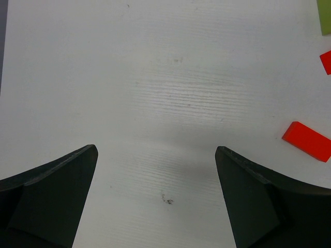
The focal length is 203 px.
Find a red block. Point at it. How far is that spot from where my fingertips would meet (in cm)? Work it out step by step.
Where the fingertips would meet: at (156, 150), depth ≈ 14.9 cm
Red block: at (306, 141), depth ≈ 22.7 cm
Ahead = object depth - fingertip depth = 22.7 - 14.9 = 7.8 cm
Right of the fingertips ≈ 16.8 cm
Down from the fingertips ≈ -0.1 cm
Straight-line distance = √(ahead² + right² + down²) = √(7.8² + 16.8² + (-0.1)²) = 18.5 cm
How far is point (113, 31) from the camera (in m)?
0.276
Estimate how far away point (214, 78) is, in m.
0.254
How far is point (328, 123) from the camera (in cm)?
23.2
